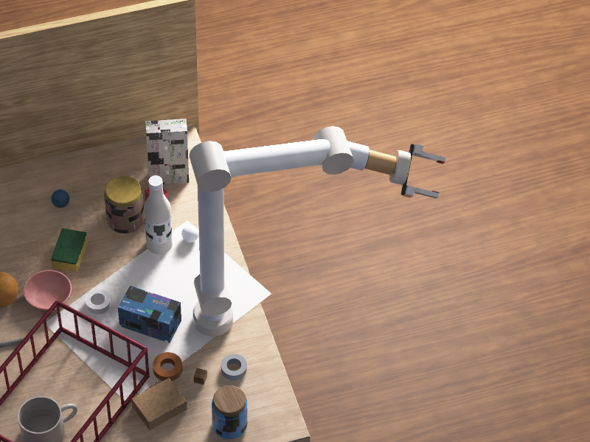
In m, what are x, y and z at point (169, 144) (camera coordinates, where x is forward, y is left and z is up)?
(3.925, 0.287, 0.175)

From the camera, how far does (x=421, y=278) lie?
15.937 ft

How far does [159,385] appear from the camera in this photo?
11.998 feet

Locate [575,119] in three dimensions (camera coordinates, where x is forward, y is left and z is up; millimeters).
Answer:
(5241, -861, 311)

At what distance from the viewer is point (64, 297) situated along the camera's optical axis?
12.536 ft

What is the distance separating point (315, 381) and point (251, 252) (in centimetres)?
46.9

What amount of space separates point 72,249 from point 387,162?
2.575 feet

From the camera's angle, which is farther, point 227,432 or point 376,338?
point 376,338

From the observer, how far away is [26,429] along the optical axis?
138.95 inches

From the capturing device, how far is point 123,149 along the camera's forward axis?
4101 mm

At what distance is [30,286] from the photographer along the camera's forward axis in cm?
382.7

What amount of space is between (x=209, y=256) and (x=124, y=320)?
31.0 centimetres

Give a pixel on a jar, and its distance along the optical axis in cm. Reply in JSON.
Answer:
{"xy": [124, 205], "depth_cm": 386.1}

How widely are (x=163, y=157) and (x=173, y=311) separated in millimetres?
419

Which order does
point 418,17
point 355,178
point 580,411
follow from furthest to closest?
point 418,17
point 355,178
point 580,411

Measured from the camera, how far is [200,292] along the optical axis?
12.125 ft

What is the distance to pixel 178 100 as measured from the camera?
4.07m

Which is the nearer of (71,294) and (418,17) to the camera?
(71,294)
